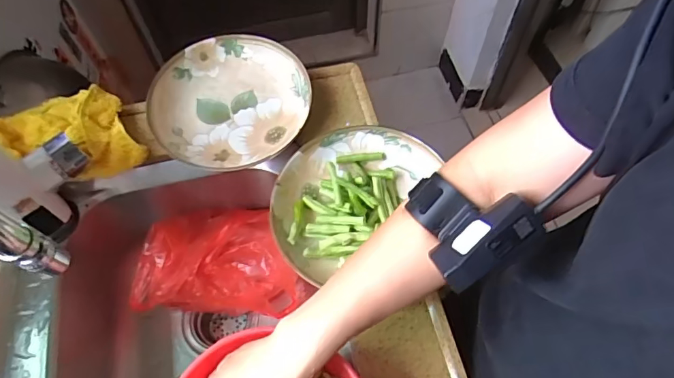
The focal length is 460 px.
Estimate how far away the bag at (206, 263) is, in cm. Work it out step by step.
Endpoints: (134, 275), (305, 283)
Real span ~ 23.5 cm
Apparent span = sqrt((305 - 134)**2 + (283 - 275)**2) = 171 px
Distance from the camera = focal length * real span / apparent span = 460 * 23.5 / 171 = 63.2 cm
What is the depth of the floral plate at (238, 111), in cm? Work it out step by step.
Endpoints: (145, 102), (311, 102)
Real span ~ 20.7 cm
Apparent span = 311 - 145 = 166 px
Distance from the camera = focal length * real span / apparent span = 460 * 20.7 / 166 = 57.4 cm
